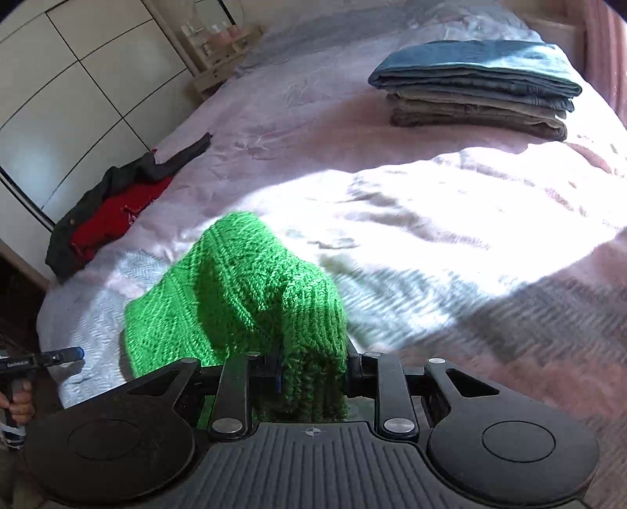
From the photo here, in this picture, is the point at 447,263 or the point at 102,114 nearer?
the point at 447,263

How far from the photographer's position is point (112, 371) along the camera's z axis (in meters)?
0.32

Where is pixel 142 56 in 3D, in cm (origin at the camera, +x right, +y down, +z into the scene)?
(-133.5, -169.1, 152.8)

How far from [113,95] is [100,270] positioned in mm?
1794

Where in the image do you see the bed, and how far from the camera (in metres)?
(412, 219), 0.289 metres

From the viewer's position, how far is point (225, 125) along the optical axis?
74.7cm

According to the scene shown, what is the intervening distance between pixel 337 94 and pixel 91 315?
26.92 inches

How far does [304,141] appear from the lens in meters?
0.50

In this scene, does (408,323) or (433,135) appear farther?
(433,135)

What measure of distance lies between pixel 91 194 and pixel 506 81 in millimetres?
947

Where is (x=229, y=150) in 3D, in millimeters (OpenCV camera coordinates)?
(-194, -283, 620)

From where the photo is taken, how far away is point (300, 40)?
41.73 inches

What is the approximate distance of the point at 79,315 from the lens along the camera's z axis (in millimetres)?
425

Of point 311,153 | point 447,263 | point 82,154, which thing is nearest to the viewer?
point 447,263

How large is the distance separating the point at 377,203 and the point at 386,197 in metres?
0.01

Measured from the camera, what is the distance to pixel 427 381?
82mm

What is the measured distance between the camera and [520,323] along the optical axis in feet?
0.55

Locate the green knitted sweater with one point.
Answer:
(239,298)

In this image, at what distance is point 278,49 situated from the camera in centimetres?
111.8
